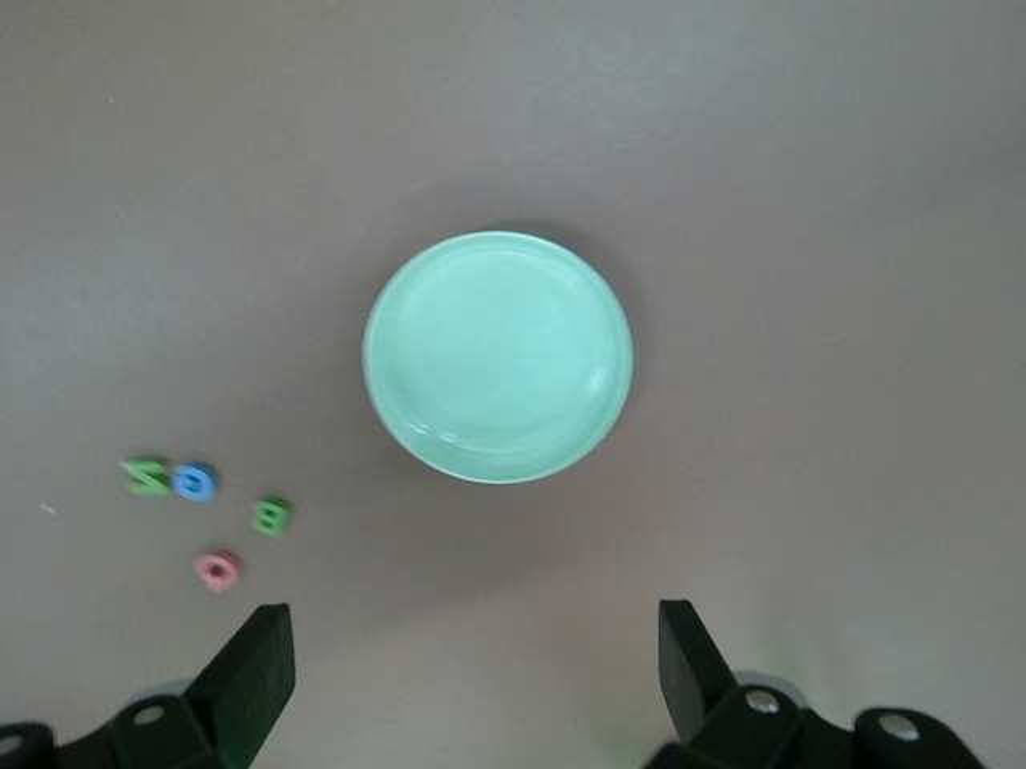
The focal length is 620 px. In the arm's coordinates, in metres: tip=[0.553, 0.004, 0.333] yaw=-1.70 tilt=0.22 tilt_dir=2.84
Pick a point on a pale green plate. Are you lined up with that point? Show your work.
Pale green plate: at (497, 340)
Spot straight below the gripper: (513, 324)
Error right in the picture ≈ -0.012 m
Error up in the picture ≈ -0.013 m
Picture right, in the arm's axes = (cos(yaw), sin(yaw)) = (cos(-1.70), sin(-1.70)) = (-0.129, -0.992)
Picture up, in the arm's axes = (-sin(yaw), cos(yaw)) = (0.992, -0.129)
Move = error right × picture right + error up × picture up = -0.012 × (-0.129, -0.992) + (-0.013) × (0.992, -0.129) = (-0.011, 0.014) m
New position = tip + move = (0.553, 0.004) + (-0.011, 0.014) = (0.542, 0.018) m
Distance to move = √((-0.011)² + 0.014²) = 0.018 m
Lined up (within 0.02 m)? 0.018 < 0.02, so yes
